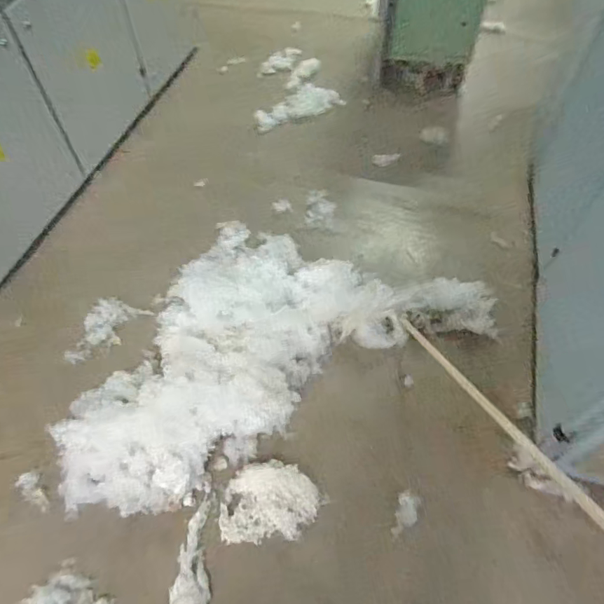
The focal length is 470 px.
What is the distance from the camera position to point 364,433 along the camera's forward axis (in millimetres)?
1540

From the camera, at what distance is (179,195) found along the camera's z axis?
7.844ft

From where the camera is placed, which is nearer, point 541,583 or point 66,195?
point 541,583

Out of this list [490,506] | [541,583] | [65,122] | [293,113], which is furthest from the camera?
[293,113]

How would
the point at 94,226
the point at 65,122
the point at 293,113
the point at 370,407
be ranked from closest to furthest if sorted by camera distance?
the point at 370,407
the point at 65,122
the point at 94,226
the point at 293,113

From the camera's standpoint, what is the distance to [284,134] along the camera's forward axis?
242.9cm

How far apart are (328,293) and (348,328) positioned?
0.149m

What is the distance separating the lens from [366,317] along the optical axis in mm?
1636

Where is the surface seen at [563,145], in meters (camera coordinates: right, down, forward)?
(0.934, -0.561, 1.682)

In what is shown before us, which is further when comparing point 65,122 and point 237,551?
point 65,122

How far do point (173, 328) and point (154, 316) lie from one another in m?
0.206

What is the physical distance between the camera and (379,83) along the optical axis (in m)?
2.478

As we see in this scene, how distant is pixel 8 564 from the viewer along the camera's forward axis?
1455mm

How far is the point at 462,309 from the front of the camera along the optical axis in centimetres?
166.6

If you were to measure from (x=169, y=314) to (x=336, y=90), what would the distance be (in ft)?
5.497

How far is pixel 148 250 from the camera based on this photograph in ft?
7.617

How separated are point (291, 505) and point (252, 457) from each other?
18.7cm

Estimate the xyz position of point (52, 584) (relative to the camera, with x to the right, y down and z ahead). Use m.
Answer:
(-0.651, 0.739, 1.209)

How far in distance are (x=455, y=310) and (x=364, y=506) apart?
0.751m

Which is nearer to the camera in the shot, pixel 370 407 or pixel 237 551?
pixel 237 551

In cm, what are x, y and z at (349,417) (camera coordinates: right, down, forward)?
(15.8, 38.7, 155.6)

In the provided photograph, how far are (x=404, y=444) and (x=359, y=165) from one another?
1.537 meters

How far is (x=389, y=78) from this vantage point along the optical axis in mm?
2499
